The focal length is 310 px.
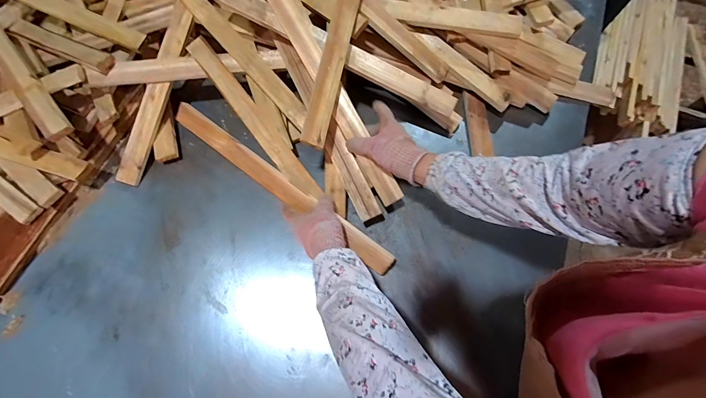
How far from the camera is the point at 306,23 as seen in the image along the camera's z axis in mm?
563

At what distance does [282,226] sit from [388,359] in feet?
1.179

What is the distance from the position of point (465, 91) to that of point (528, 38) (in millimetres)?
200

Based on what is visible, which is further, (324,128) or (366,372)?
(324,128)

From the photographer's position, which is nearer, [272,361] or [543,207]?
[543,207]

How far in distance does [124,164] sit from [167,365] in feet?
1.261

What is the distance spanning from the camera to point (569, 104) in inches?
26.75

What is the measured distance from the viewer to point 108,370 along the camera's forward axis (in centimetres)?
49.4

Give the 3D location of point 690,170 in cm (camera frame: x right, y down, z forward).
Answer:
(25.0, -2.1, 22.9)

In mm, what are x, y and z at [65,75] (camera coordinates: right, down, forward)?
(-529, -227, 569)

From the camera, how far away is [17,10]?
640mm

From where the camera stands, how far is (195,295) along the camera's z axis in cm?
54.7

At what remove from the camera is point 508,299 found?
1.760 feet

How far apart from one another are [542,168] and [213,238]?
0.553 m

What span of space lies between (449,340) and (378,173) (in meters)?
0.308

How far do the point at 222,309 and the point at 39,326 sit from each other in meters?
0.294

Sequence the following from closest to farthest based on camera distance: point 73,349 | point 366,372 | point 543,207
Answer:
point 366,372
point 543,207
point 73,349

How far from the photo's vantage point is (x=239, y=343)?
1.718ft

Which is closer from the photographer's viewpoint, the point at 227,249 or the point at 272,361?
the point at 272,361

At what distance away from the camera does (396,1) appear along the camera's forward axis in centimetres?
62.7

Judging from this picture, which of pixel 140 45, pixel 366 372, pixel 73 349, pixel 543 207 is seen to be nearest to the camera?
pixel 366 372

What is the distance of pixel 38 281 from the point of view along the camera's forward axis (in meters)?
0.538

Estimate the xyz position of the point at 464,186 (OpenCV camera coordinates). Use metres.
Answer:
(0.158, -0.018, 0.437)
